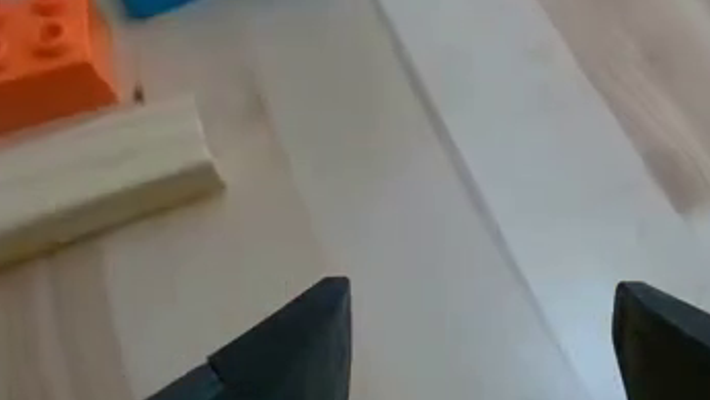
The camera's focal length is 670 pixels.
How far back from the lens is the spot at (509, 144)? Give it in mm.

175 millimeters.

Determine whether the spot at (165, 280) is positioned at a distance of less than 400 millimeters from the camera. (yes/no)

Yes.

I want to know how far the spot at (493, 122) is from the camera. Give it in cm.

17.9 centimeters.

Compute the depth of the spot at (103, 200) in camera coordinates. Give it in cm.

16.9 centimeters.

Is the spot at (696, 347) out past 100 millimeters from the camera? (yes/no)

No.

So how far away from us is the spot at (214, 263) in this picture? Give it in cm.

17.1 centimeters.

